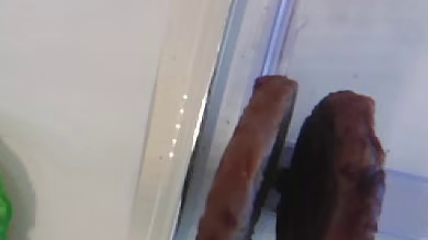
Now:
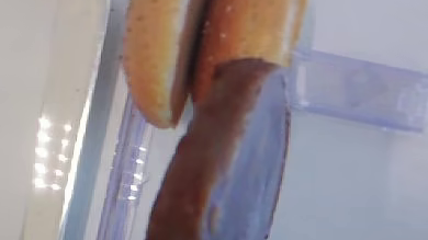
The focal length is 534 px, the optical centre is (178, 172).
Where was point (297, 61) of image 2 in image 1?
out of view
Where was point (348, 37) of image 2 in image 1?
out of view
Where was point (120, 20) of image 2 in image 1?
out of view
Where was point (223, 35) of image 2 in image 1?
out of view
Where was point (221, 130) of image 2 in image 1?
moved
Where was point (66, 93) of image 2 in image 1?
out of view
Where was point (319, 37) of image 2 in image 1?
out of view
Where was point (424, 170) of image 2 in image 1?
out of view
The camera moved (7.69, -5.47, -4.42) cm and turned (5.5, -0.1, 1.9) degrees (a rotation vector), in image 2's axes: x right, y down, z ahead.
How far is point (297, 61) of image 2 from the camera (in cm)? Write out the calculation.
Match in image 1: out of view, so can't triangulate
Estimated depth ~ 29.9 cm
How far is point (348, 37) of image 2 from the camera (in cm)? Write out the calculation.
Match in image 1: out of view, so can't triangulate
Estimated depth ~ 29.7 cm
